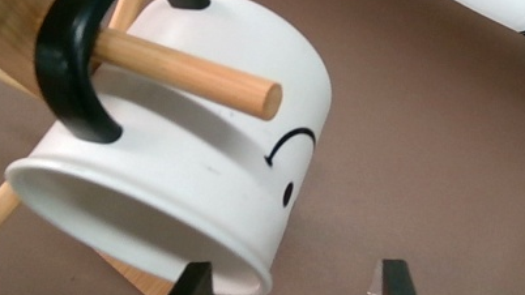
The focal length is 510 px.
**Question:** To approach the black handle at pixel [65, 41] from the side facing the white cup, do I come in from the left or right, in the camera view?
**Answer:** right

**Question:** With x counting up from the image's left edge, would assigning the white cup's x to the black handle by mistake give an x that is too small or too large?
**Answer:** too large

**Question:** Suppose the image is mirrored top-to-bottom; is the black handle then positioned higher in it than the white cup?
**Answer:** no

